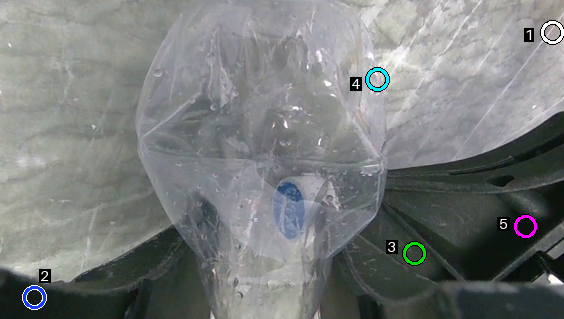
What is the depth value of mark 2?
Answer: 4.1 centimetres
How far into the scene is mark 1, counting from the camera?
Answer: 23.3 centimetres
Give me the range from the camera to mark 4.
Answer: 17.2 centimetres
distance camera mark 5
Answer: 14.0 centimetres
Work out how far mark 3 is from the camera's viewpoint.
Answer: 15.3 centimetres
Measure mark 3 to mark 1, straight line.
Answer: 18.2 centimetres
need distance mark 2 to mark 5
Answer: 15.4 centimetres
